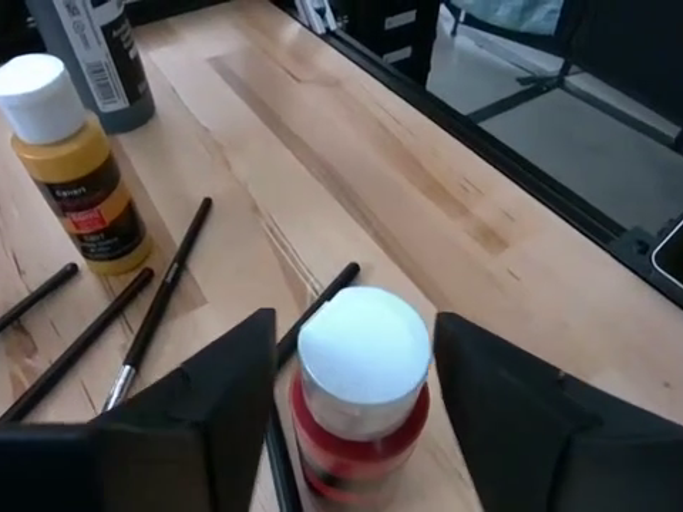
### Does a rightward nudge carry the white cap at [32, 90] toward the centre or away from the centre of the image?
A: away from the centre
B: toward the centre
B

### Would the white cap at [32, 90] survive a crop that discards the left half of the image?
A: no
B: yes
A

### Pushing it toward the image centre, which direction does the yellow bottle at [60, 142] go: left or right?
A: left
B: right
B

